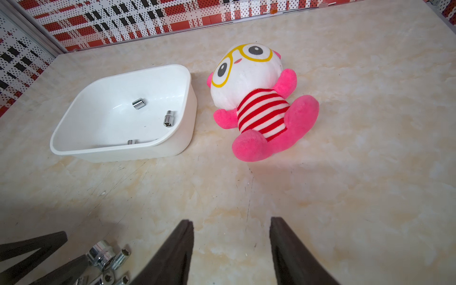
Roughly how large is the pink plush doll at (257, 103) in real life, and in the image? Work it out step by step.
Real span ≈ 16.5 cm
Edge pixels: (222, 59), (290, 146)
Span in pixels = √((290 - 222)² + (146 - 59)²) = 110 px
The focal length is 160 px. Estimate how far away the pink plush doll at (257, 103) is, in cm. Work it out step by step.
Depth = focal length × real span / span in pixels = 160 × 16.5 / 110 = 24.0 cm
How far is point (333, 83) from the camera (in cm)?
29.4
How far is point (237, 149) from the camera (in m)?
0.199
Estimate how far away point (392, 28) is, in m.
0.334
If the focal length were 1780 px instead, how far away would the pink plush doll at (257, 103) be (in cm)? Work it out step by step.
Depth = focal length × real span / span in pixels = 1780 × 16.5 / 110 = 267.0 cm
